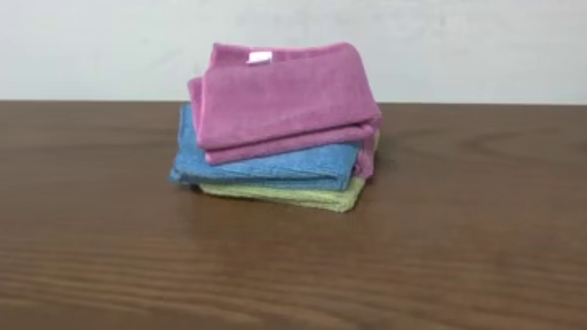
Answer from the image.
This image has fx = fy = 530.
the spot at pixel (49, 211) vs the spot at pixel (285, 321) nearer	The spot at pixel (285, 321)
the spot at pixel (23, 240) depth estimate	436 millimeters
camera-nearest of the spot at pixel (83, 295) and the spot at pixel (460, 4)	The spot at pixel (83, 295)
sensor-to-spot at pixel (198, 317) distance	339 millimeters
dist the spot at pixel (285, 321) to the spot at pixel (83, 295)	148 millimeters
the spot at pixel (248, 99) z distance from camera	427 millimeters
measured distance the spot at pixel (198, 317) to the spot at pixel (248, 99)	177 millimeters
